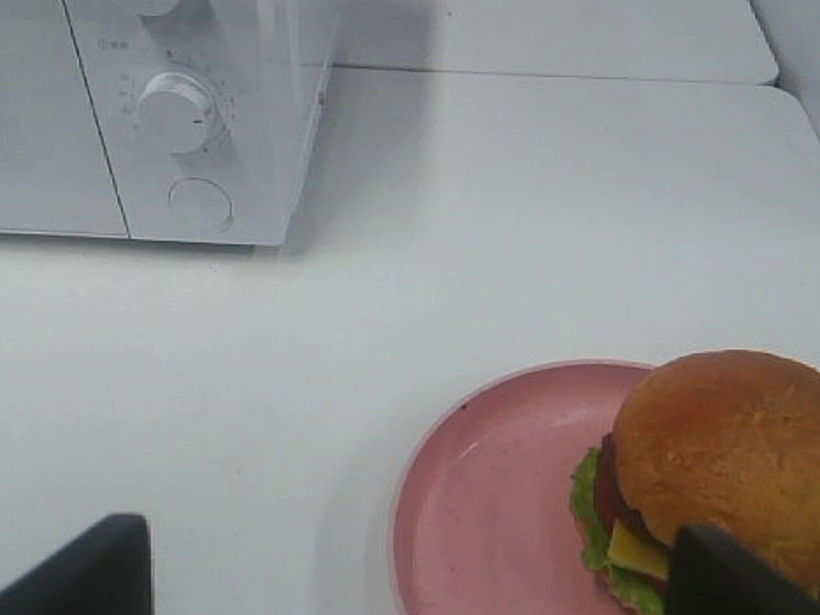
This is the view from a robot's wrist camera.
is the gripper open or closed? it looks open, with its two dark fingers spread apart.
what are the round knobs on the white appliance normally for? they're turned to adjust the appliance's settings.
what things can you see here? there's a burger on a pink plate and a white appliance with knobs, all on a white surface.
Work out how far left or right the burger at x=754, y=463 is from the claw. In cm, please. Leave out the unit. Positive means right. +12.0
